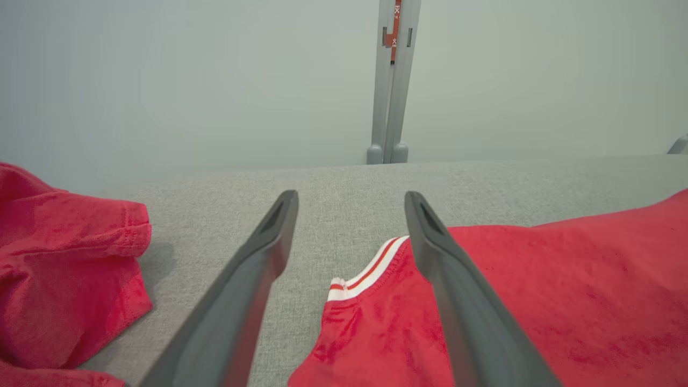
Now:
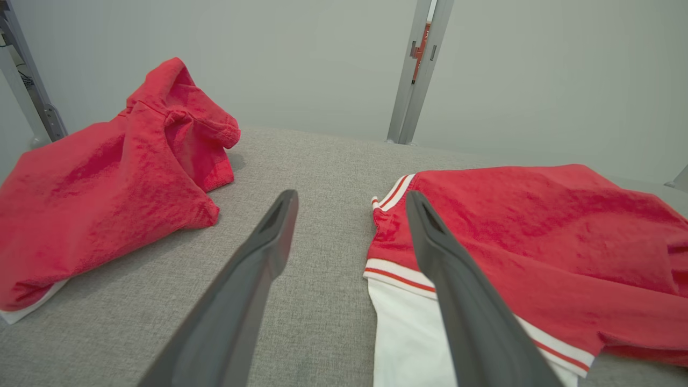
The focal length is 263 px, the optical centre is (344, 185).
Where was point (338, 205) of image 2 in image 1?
[313, 324]
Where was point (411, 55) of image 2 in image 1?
[384, 44]
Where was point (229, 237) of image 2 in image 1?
out of view
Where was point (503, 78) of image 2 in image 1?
[495, 54]
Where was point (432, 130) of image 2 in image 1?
[421, 127]
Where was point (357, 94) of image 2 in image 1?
[327, 100]
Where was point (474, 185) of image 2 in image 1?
[510, 254]
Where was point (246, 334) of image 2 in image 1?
on the gripper
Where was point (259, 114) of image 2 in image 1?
[219, 142]
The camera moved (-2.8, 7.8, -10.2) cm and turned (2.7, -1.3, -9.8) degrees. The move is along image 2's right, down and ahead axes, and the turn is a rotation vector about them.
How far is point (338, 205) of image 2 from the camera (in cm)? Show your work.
Match in image 1: (313, 324)
Lens distortion: small
Corrected for the turn = (313, 324) rotated by (-2.7, 1.3, 9.8) degrees = (294, 333)
Disparity in y = 333 - 205 = 128 px
Pixels from centre = 333 - 185 = 148 px
Depth = (focal length × move down - pixels from centre × move ahead) / disparity = (263 × 7.8 - 148 × (-10.2)) / 128 = (2051.4 - (-1509.6)) / 128 = 3561 / 128 = 27.8 cm
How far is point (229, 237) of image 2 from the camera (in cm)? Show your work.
Match in image 1: out of view, so can't triangulate
Estimated depth ≈ 22.8 cm
